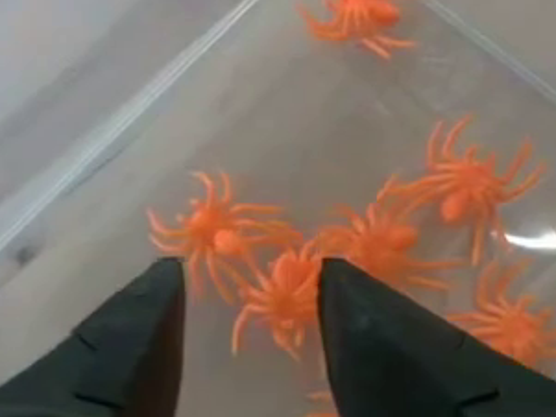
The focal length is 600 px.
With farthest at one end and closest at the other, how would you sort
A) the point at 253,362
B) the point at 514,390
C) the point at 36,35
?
the point at 36,35, the point at 253,362, the point at 514,390

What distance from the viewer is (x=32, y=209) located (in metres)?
0.16

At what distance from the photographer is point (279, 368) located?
149 millimetres

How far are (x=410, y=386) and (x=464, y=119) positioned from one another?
101 millimetres

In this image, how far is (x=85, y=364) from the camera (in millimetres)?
65

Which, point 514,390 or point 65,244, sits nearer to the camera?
point 514,390

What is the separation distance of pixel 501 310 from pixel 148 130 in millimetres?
100

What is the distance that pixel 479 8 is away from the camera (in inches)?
6.49

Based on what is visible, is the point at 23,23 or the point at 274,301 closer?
the point at 274,301

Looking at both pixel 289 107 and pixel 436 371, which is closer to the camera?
pixel 436 371

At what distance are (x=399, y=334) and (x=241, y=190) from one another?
86 millimetres

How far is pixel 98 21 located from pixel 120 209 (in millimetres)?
58

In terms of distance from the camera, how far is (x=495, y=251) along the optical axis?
5.98 inches

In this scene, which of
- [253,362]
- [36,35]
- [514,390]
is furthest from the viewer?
[36,35]

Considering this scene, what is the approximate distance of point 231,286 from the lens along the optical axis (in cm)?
15.3

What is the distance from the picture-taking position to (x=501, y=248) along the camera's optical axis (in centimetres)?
15.2

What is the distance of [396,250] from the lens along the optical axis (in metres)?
0.15

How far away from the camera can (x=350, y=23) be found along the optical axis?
6.51 inches

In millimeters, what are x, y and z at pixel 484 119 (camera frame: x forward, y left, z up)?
(159, -52, 23)

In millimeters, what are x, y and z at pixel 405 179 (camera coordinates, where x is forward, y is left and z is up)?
(156, -32, 7)

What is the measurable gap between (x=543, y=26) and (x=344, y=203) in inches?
2.76

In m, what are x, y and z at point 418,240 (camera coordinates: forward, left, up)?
(0.153, -0.034, -0.008)

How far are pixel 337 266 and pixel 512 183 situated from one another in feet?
0.24
